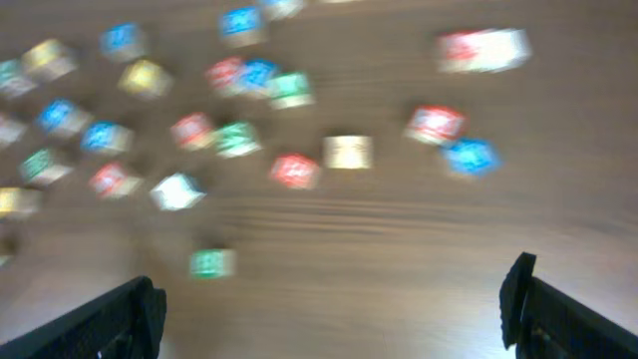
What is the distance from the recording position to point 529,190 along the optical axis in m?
0.346

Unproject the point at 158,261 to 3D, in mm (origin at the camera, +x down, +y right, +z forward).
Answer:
(105, -199, 405)

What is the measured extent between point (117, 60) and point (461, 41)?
0.458m

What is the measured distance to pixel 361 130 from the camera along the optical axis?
387 millimetres

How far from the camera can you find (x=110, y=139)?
1.342 ft

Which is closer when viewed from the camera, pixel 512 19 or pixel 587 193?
pixel 587 193

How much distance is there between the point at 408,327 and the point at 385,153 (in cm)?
19.4

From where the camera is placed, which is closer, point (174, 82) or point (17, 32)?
point (174, 82)

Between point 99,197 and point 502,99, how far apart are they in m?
0.522

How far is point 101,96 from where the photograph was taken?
0.456 m

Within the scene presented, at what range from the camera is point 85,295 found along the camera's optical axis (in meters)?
0.415

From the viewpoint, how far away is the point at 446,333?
34.0 cm

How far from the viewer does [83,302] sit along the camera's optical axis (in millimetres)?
414

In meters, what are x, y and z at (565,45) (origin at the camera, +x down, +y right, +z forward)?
(-0.151, 0.284, 0.364)

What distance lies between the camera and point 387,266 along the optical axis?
1.180 ft

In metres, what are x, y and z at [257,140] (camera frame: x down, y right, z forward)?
(-0.048, -0.073, 0.407)

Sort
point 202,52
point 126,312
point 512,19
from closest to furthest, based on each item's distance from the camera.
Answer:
point 126,312
point 512,19
point 202,52

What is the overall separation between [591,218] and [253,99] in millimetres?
402

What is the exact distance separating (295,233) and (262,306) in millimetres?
93

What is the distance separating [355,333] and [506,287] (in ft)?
0.983

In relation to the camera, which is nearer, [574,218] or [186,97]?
[574,218]

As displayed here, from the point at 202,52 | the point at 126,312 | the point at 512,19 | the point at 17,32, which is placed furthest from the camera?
the point at 17,32

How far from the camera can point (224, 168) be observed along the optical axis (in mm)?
409
